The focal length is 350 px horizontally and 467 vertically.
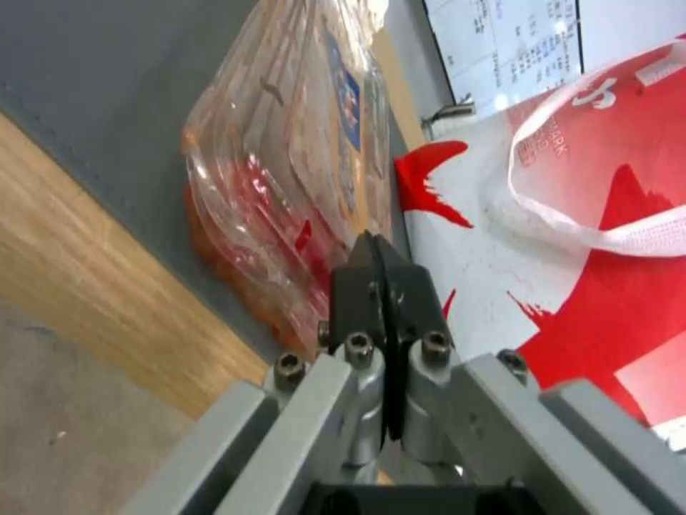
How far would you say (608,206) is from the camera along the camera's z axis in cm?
24.5

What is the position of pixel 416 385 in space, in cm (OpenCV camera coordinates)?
(1.9, 2.4, 8.9)

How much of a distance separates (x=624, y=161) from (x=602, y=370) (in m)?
0.11

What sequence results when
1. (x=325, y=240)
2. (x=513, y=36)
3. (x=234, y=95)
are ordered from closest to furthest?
(x=234, y=95) < (x=325, y=240) < (x=513, y=36)

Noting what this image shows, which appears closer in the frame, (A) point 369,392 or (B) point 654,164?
(A) point 369,392

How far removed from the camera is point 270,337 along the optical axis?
152mm

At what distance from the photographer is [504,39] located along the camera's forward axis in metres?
2.70

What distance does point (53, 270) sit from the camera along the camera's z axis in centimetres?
8.0

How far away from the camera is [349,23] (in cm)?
25.7

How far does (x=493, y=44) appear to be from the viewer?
2.81 metres

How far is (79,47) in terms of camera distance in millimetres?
96

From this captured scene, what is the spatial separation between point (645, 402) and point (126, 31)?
1.083 ft

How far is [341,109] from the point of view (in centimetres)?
21.1

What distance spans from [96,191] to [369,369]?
8.1 centimetres

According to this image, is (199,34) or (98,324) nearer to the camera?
(98,324)

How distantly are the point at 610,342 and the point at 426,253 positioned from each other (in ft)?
0.51

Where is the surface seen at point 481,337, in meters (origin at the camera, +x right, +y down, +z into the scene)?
(0.116, 0.050, 0.289)

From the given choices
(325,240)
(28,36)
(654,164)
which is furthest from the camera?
(654,164)

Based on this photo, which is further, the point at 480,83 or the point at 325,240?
the point at 480,83

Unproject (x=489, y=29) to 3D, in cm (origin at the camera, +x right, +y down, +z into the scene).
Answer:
(116.6, -135.2, 273.5)

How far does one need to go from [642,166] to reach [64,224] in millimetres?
316

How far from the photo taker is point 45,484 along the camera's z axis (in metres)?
0.62

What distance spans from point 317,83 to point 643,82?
24.2 cm
